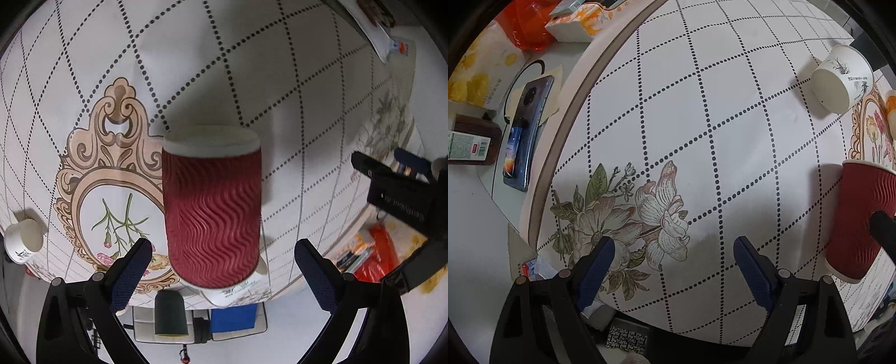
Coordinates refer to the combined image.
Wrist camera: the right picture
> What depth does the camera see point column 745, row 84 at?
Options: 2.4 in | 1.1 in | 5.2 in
5.2 in
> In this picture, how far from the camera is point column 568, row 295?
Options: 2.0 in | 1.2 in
2.0 in
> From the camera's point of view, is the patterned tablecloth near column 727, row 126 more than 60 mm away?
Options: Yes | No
Yes
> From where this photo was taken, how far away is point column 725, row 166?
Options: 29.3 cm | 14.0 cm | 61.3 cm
14.0 cm
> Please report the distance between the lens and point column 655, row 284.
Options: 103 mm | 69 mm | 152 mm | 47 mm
152 mm
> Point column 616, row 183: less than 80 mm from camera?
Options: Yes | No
No
